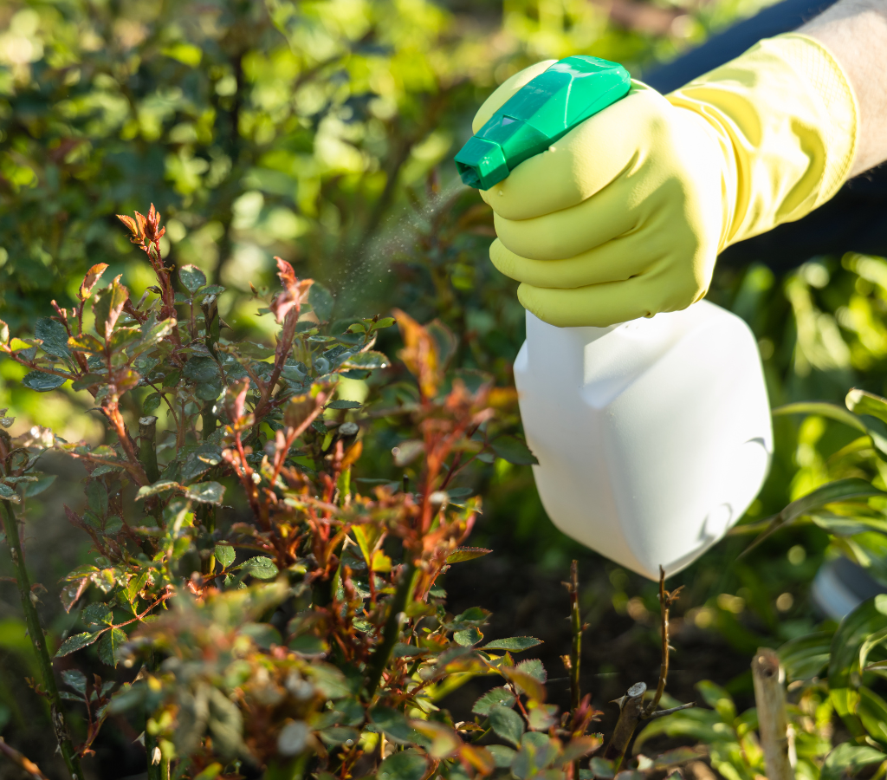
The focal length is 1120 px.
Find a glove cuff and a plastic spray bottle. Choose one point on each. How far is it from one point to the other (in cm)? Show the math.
Glove cuff: at (776, 131), depth ≈ 59.5 cm
Plastic spray bottle: at (630, 382), depth ≈ 55.6 cm
Gap across the image ≈ 15.8 cm
Depth gap = 59.5 - 55.6 = 3.9 cm
Straight-line distance = √(gap across the image² + depth gap²) = √(15.8² + 3.9²) = 16.3 cm
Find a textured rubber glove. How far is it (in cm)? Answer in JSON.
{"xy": [670, 183], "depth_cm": 52.2}
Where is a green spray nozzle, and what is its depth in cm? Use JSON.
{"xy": [540, 116], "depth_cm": 49.5}
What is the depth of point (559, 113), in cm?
49.7
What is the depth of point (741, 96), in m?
0.593
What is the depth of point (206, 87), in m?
0.824
